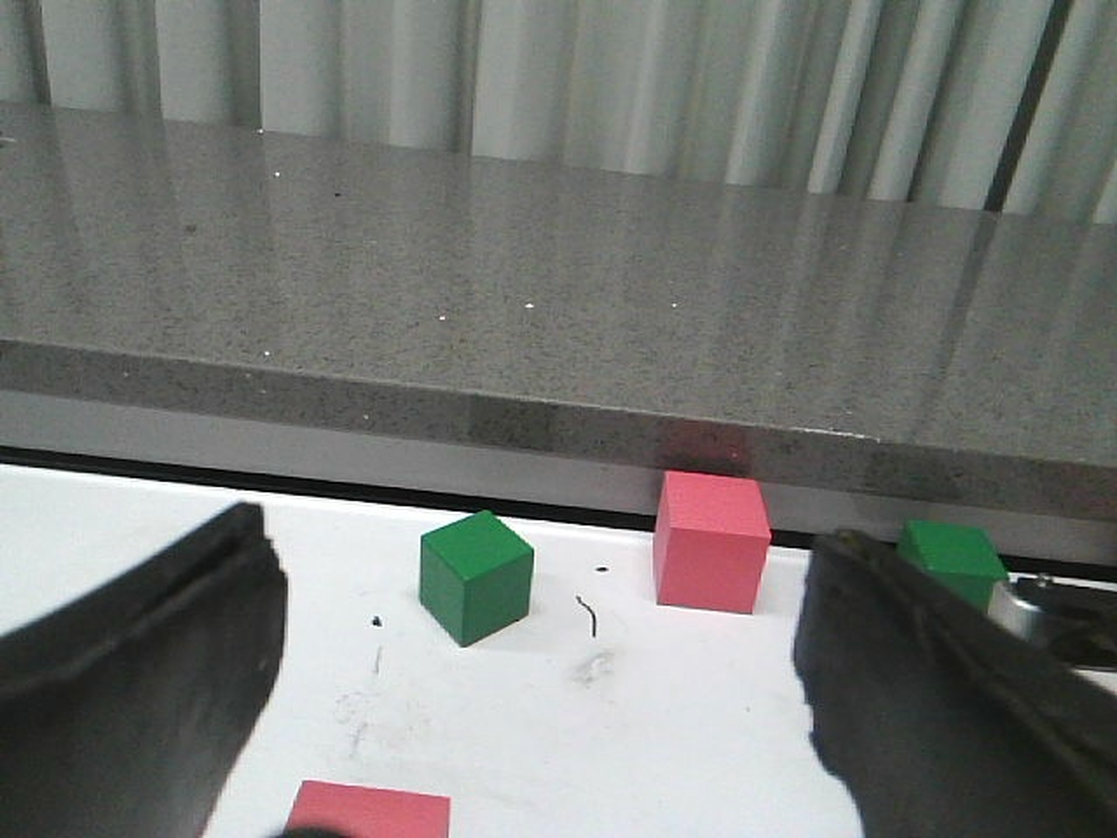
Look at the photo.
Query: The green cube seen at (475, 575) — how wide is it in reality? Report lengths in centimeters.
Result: 7.7 cm
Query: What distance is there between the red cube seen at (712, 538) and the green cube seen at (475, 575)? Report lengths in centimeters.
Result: 14.2 cm
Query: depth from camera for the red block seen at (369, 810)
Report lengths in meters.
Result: 0.326 m
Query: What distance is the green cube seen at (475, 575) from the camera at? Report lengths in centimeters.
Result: 46.7 cm
